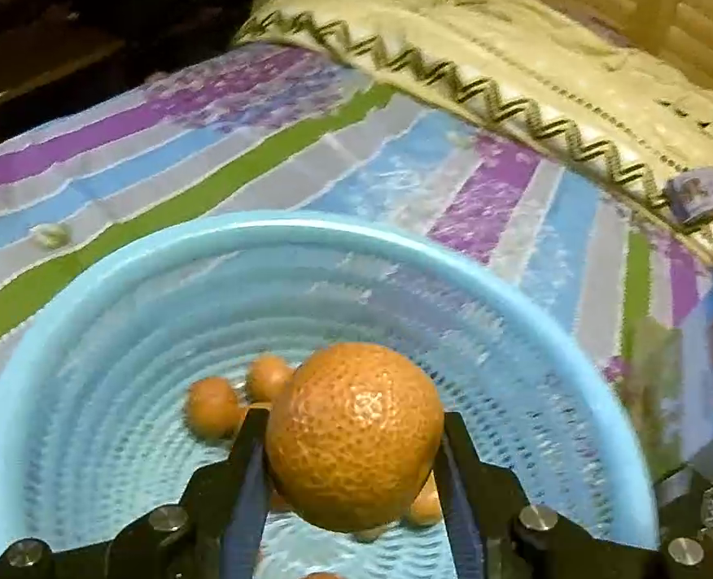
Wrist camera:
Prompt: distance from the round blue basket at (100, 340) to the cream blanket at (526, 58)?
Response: It's about 95.5 cm.

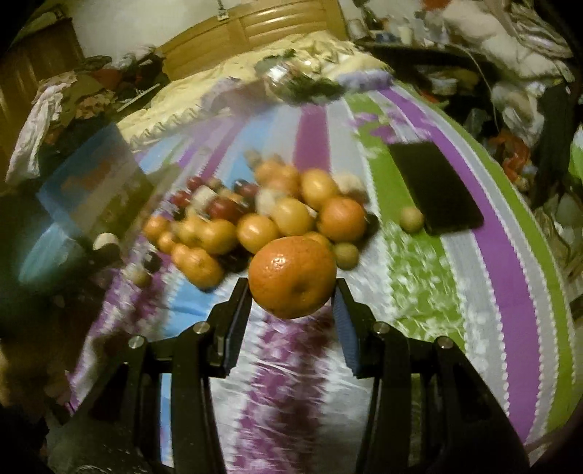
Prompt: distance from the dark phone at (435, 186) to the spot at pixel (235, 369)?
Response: It's about 28.3 cm.

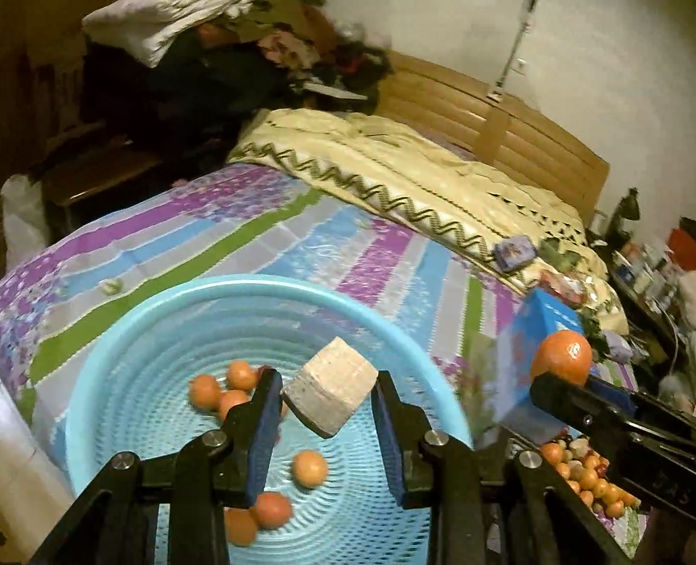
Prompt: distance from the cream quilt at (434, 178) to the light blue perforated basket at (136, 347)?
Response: It's about 101.0 cm.

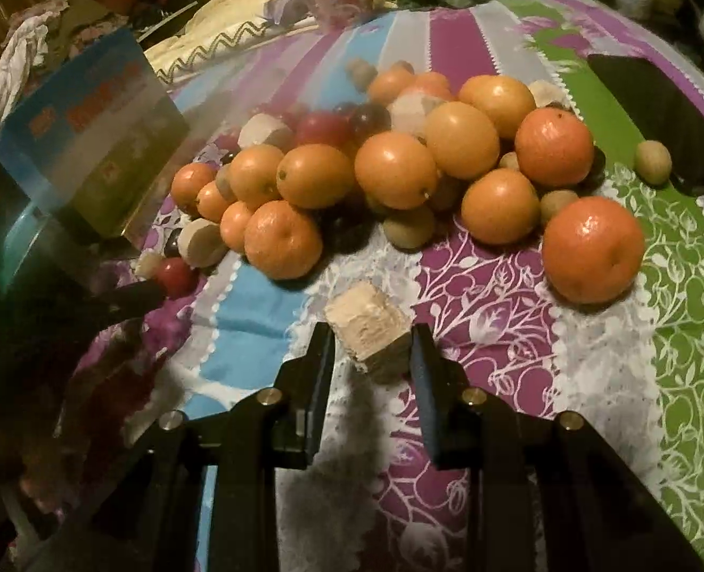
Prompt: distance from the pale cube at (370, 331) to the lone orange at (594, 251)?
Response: It's about 8.8 cm.

